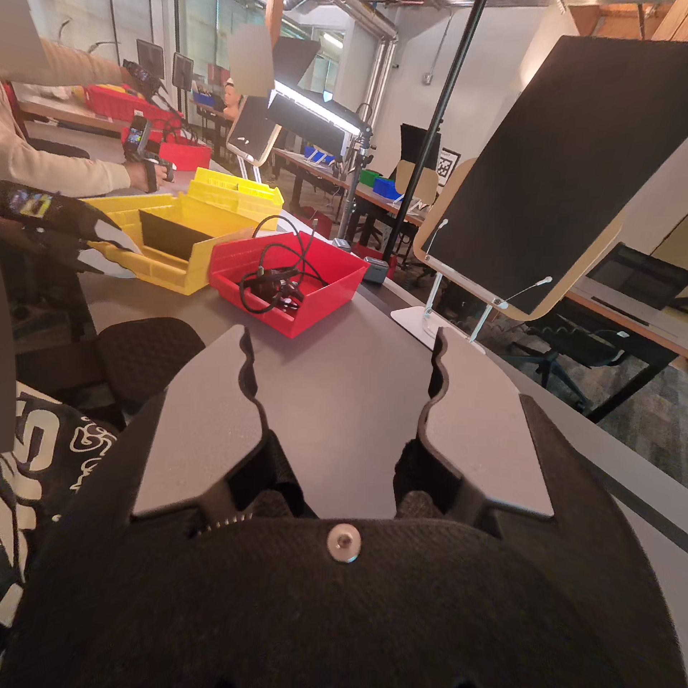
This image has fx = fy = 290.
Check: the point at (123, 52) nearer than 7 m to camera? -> yes
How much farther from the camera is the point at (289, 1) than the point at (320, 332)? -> approximately 3.91 m
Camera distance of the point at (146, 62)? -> approximately 3.30 m
